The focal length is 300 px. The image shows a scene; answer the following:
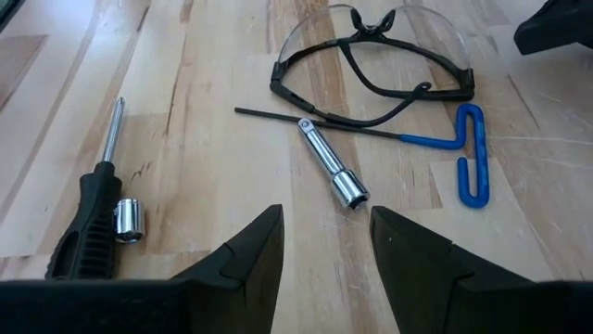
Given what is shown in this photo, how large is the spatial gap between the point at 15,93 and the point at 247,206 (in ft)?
0.74

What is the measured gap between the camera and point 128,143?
0.21 metres

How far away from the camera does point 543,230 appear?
16.5cm

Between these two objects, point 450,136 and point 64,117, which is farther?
point 64,117

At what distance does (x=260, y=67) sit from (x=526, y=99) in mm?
200

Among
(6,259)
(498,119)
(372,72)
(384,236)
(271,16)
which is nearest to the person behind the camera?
(384,236)

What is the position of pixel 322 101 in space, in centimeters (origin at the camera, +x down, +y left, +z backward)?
(-4.9, -1.7, -22.2)

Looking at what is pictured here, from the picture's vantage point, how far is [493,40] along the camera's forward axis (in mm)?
250

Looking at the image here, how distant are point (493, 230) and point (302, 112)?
0.14 m

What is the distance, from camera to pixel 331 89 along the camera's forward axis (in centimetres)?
22.7

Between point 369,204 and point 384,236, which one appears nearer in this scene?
point 384,236

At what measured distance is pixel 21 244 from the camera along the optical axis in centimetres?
17.4

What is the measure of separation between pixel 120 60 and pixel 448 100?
26.9cm

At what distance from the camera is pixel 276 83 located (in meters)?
0.23

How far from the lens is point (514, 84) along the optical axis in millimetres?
222

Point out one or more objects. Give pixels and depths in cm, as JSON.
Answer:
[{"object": "socket extension", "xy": [333, 174], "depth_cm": 18.2}, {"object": "blue T-handle hex key", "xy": [481, 156], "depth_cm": 18.7}]

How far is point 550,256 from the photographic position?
15.7 cm

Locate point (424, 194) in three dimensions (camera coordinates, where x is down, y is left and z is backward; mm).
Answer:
(15, -75, -179)
